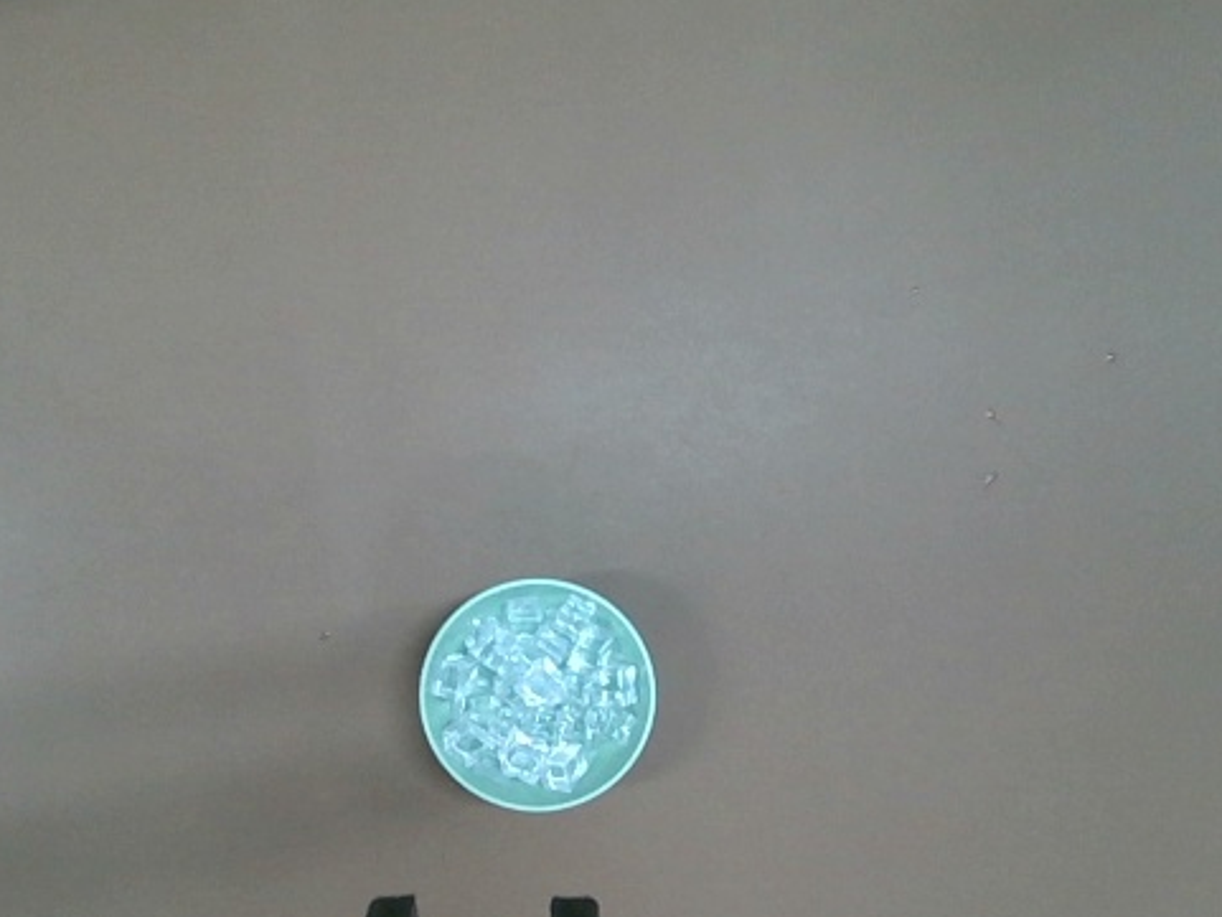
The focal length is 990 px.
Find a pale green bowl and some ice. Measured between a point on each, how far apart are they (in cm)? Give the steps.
Pale green bowl: pixel (445, 755), depth ~ 56.3 cm
Ice: pixel (542, 694), depth ~ 57.2 cm
Offset across the image ~ 6.5 cm
Depth offset = 57.2 - 56.3 = 0.9 cm
Distance = sqrt(offset across the image**2 + depth offset**2) = sqrt(6.5**2 + 0.9**2) = 6.6 cm
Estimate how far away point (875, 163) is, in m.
0.583
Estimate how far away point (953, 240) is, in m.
0.587
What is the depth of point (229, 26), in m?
0.572
